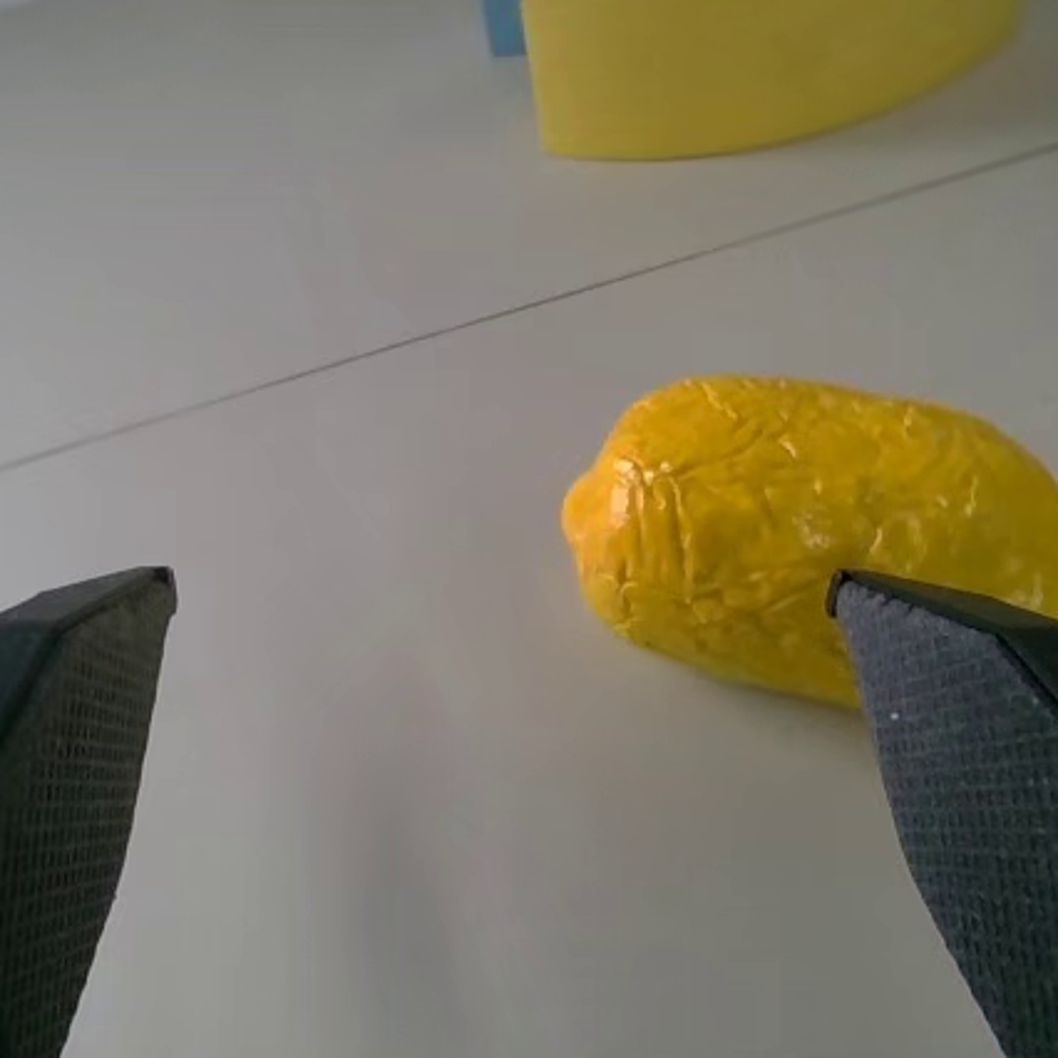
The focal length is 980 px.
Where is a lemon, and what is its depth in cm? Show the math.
Position in the image: (825, 537)
Opposite edges: (799, 695), (866, 392)
Span in pixels = √((866 − 799)² + (695 − 392)²) = 310 px
Real span ≈ 4.9 cm
Depth = focal length × real span / span in pixels = 980 × 4.9 / 310 = 15.5 cm
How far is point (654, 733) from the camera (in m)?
0.173
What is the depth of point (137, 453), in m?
0.271
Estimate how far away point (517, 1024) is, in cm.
14.5
